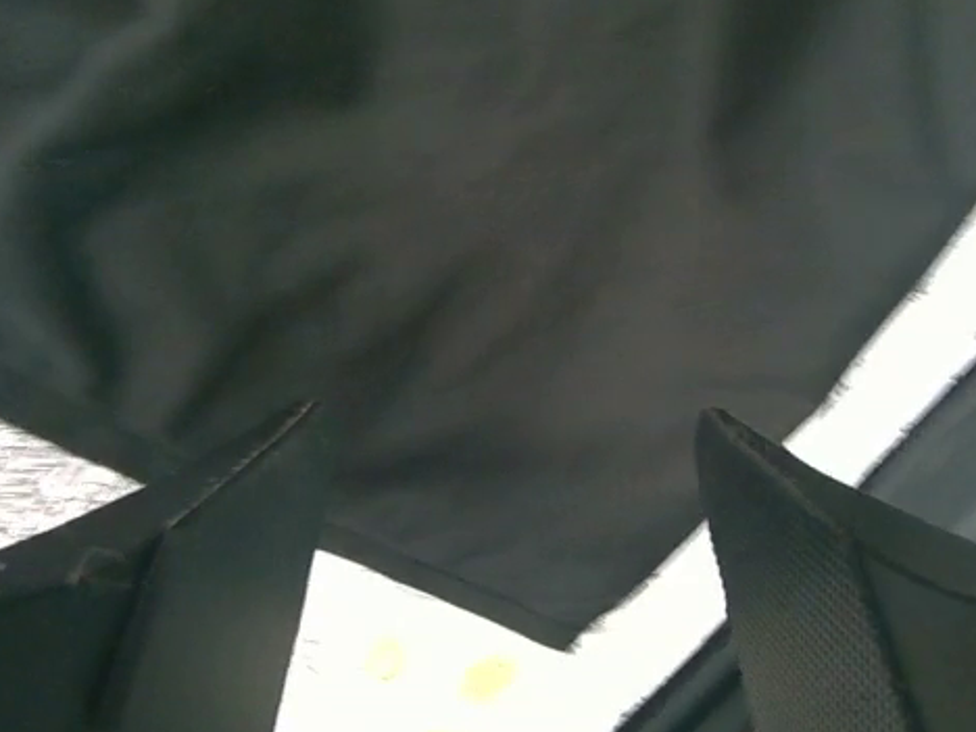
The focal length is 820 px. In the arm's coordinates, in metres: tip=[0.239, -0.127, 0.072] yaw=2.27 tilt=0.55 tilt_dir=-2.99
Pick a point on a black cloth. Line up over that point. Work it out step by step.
Black cloth: at (520, 140)
Spot straight below the gripper: (437, 301)
Offset right in the image ≈ 0.021 m
Offset up in the image ≈ 0.039 m
Image right, in the arm's axes = (cos(yaw), sin(yaw)) = (cos(2.27), sin(2.27)) = (-0.644, 0.765)
Image up, in the arm's axes = (-sin(yaw), cos(yaw)) = (-0.765, -0.644)
Move = offset right × image right + offset up × image up = 0.021 × (-0.644, 0.765) + 0.039 × (-0.765, -0.644) = (-0.043, -0.009) m
New position = tip + move = (0.239, -0.127) + (-0.043, -0.009) = (0.196, -0.136) m
Length of the move = √((-0.043)² + (-0.009)²) = 0.044 m
Lined up before moving (within 0.02 m)? 0.044 ≥ 0.02, so no
